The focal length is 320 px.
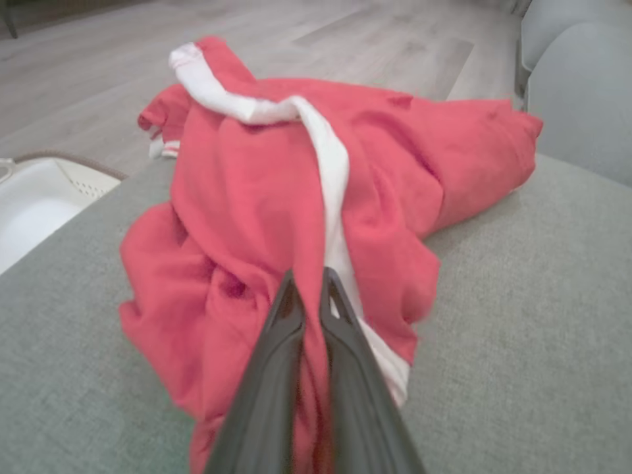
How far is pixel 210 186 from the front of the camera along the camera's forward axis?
0.14 metres

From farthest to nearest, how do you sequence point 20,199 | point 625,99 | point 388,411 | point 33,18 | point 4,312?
1. point 33,18
2. point 625,99
3. point 20,199
4. point 4,312
5. point 388,411

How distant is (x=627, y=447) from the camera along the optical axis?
122 millimetres

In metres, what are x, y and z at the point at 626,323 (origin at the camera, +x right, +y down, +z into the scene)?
(0.164, 0.046, 0.164)

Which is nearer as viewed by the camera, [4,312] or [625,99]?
[4,312]

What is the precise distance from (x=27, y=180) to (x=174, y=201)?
0.55m

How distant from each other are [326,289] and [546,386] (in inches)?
4.66

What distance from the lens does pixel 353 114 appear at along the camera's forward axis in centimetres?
17.8

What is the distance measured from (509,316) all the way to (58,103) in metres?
1.18

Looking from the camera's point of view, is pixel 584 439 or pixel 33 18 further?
pixel 33 18

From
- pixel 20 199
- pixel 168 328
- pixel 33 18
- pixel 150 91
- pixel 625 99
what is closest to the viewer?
pixel 168 328

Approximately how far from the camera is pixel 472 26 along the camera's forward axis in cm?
221.1

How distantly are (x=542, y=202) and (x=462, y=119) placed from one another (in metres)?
0.10

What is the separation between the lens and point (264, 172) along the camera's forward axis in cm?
13.5

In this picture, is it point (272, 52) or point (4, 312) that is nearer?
point (4, 312)

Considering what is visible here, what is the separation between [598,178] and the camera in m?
0.28

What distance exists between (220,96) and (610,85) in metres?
0.82

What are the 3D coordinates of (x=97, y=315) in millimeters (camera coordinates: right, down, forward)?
(-100, 36, 142)

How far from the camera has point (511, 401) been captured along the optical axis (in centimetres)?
13.1

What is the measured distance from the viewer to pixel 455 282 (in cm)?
17.0

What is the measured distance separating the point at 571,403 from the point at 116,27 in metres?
1.77

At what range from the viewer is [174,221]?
146 millimetres

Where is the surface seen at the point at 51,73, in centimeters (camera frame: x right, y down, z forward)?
(-84.0, -52.2, 99.4)
